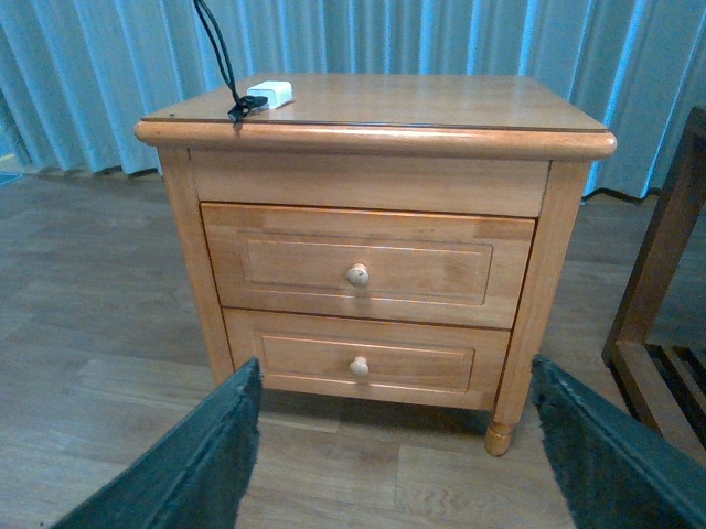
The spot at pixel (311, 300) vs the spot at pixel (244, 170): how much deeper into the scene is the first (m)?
Around 0.08 m, I think.
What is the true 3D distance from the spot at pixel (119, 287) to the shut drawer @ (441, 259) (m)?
They're about 0.92 m apart.
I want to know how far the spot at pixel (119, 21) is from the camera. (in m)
1.54 m or so.
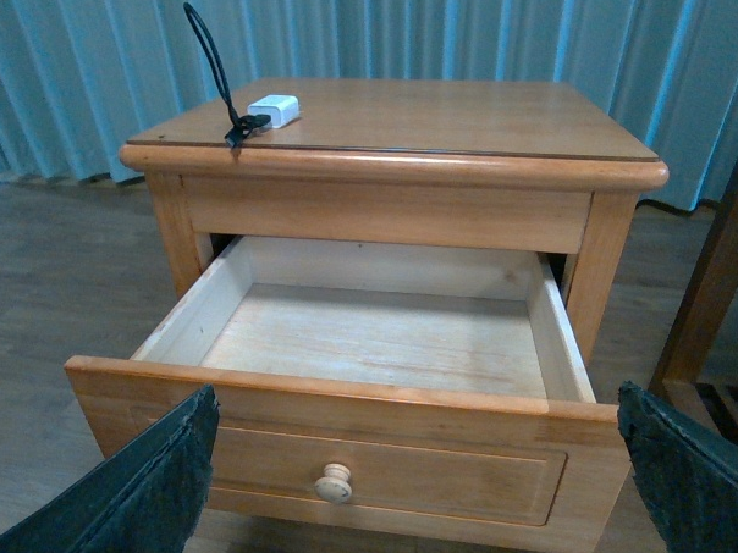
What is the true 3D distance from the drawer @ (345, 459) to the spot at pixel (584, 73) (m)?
They're about 1.47 m apart.
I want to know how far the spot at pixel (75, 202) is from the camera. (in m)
1.71 m or so.
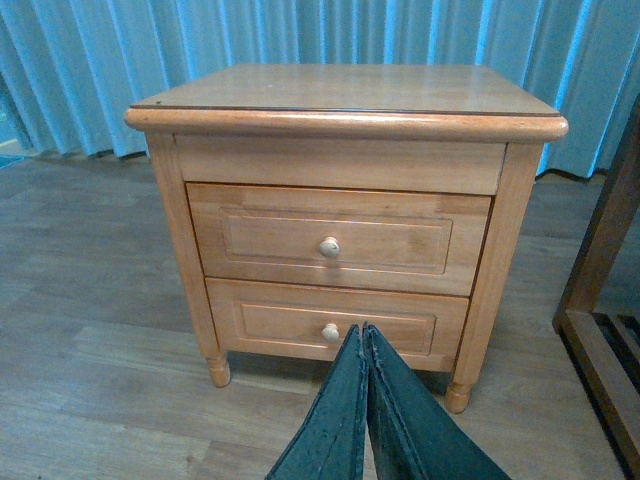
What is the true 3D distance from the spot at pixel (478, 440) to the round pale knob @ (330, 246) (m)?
They're about 0.41 m apart.
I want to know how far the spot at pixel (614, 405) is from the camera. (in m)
0.61 m or so.
